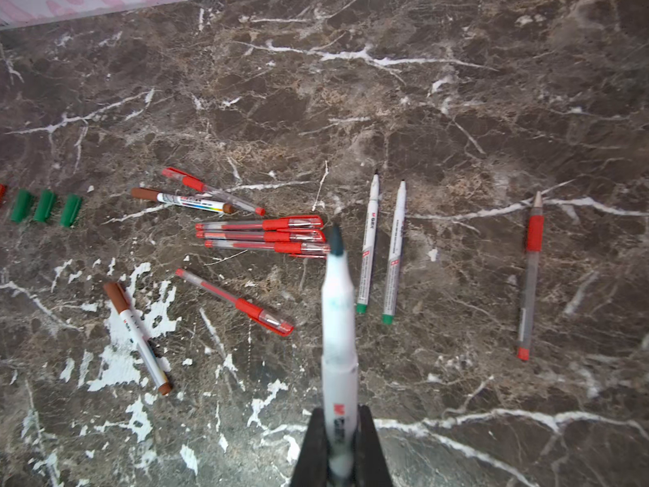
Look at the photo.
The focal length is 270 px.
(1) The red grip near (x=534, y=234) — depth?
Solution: 22.5 cm
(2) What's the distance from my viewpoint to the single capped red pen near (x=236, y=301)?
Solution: 28.2 cm
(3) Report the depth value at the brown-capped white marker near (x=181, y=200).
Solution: 32.7 cm
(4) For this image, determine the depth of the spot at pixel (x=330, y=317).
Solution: 8.3 cm
